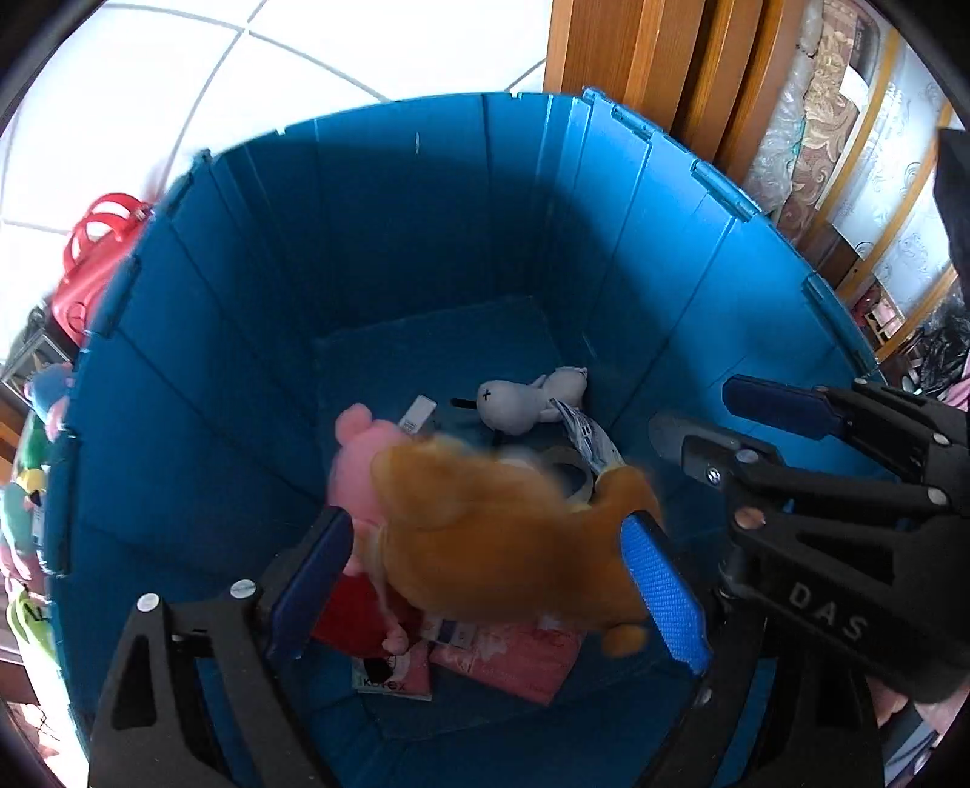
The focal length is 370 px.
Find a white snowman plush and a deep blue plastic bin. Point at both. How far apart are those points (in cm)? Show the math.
White snowman plush: pixel (507, 406), depth ≈ 36.8 cm
Deep blue plastic bin: pixel (382, 256), depth ≈ 39.2 cm
Difference across the image ≈ 22.2 cm
Depth difference = 39.2 − 36.8 = 2.4 cm
Straight-line distance = √(difference across the image² + depth difference²) = √(22.2² + 2.4²) = 22.3 cm
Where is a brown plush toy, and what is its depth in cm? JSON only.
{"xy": [483, 540], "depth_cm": 14.4}
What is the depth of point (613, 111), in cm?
22.8
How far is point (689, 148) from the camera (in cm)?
46.9
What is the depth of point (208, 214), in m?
0.223
